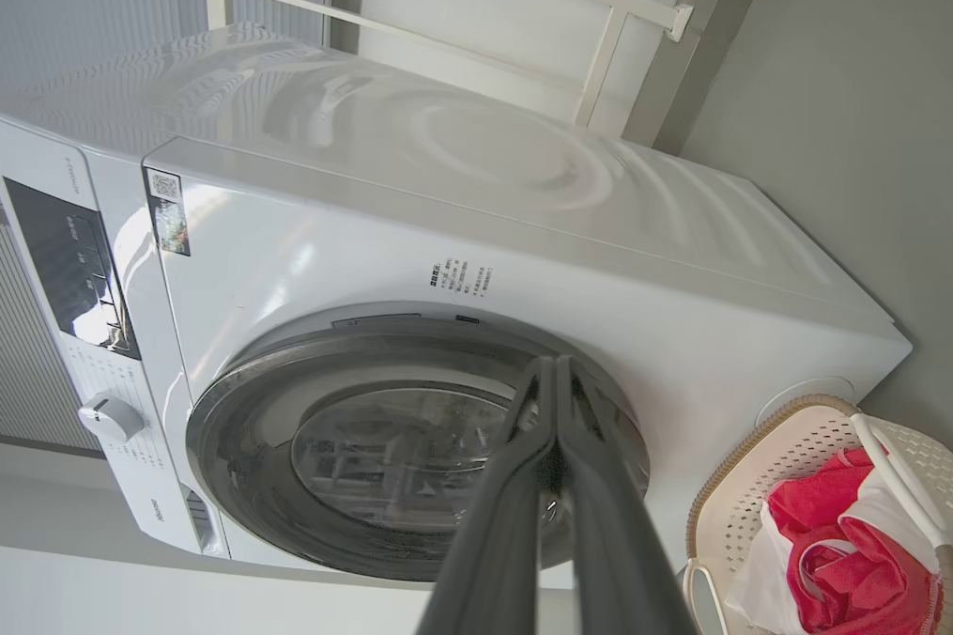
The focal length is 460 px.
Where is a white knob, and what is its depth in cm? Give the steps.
Location: (111, 419)
Edge pixels: (90, 398), (130, 438)
Size in pixels = sqrt((130 - 90)^2 + (438 - 398)^2) = 57 px
Actual size ≈ 5.9 cm
Distance from the camera = focal length * actual size / size in pixels = 460 * 5.9 / 57 = 47.6 cm
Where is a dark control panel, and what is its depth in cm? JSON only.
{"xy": [68, 264], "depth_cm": 39.5}
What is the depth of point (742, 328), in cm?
44.7
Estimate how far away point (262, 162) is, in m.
0.378
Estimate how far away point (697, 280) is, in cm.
44.9
